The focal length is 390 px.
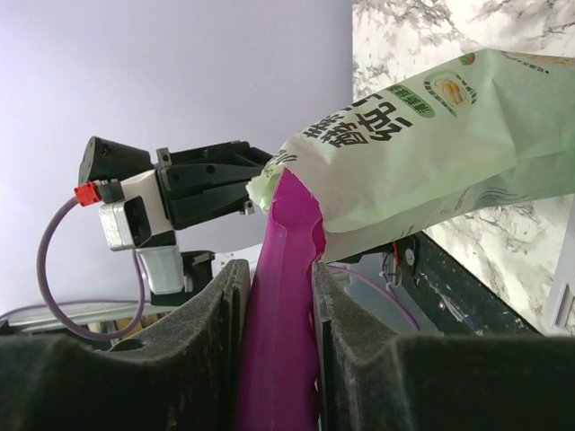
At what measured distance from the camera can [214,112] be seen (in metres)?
0.856

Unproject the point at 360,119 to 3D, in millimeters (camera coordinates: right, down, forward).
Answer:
(40, -52, 210)

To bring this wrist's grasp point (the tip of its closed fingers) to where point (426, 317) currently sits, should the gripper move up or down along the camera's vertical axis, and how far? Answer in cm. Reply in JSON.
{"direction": "down", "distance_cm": 14.2}

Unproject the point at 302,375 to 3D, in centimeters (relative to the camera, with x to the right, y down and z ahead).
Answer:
(0.4, 4.0, 9.6)

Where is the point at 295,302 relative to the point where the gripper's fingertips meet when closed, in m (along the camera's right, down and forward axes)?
(0.005, 0.007, -0.031)

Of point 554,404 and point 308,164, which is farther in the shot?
point 308,164

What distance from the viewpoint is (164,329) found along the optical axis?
8.3cm

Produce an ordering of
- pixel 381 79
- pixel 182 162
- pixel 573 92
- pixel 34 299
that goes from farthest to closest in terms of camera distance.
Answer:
pixel 34 299 → pixel 381 79 → pixel 182 162 → pixel 573 92

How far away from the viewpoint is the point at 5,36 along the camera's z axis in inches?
29.40

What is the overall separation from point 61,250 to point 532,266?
93.2 centimetres

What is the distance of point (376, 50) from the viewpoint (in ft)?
2.217

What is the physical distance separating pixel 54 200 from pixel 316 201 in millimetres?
873

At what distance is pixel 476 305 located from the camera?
1.573 ft

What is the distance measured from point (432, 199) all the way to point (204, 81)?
2.391ft

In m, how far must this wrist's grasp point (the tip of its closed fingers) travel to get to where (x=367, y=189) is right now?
0.066

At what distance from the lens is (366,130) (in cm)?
20.4

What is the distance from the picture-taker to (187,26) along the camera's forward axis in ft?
2.579

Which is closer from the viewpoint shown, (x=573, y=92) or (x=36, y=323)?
(x=573, y=92)

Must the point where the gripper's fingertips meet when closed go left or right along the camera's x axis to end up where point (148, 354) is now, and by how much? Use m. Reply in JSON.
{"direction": "left", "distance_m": 0.020}

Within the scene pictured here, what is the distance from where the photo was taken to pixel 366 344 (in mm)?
72

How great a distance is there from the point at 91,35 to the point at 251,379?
86.4 cm

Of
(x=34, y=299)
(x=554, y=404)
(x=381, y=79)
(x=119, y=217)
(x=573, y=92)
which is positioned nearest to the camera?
(x=554, y=404)

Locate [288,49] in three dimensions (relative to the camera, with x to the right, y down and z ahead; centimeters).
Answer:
(0.3, -35.4, 83.1)

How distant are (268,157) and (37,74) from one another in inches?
25.59

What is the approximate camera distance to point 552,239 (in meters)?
0.347

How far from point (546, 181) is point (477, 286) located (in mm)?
243

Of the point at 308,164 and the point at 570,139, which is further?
the point at 570,139
